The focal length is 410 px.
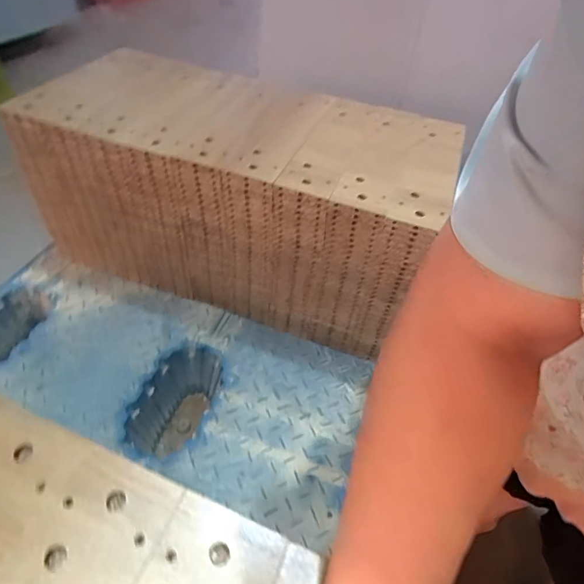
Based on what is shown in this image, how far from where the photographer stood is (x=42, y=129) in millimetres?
710

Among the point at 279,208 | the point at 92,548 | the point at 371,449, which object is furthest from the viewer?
the point at 279,208

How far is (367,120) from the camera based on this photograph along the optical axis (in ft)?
2.638

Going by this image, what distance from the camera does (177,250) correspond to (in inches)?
32.15

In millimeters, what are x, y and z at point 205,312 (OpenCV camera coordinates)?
(-190, 43, 903)

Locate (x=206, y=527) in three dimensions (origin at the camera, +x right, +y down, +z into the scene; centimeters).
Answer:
(-6.6, 18.2, 32.5)

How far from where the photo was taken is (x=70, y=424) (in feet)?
2.360

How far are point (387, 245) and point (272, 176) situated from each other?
0.209 m

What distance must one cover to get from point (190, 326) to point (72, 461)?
54.2 centimetres

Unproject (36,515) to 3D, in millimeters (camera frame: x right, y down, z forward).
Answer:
(-193, 169, 316)

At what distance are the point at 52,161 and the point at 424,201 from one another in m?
0.656

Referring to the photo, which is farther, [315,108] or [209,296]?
[209,296]

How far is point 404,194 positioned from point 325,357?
0.376 meters

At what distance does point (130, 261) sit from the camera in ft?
2.879

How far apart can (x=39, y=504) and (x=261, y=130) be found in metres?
0.650

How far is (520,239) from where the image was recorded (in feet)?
0.632

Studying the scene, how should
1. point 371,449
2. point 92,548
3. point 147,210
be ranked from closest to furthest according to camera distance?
1. point 371,449
2. point 92,548
3. point 147,210

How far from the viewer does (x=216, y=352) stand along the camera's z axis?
0.850 meters

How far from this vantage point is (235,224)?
0.719 m

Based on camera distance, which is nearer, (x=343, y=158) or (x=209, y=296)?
(x=343, y=158)

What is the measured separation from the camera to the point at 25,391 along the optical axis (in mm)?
745

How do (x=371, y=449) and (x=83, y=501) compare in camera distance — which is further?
(x=83, y=501)

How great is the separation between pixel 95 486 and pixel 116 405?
45.6 cm
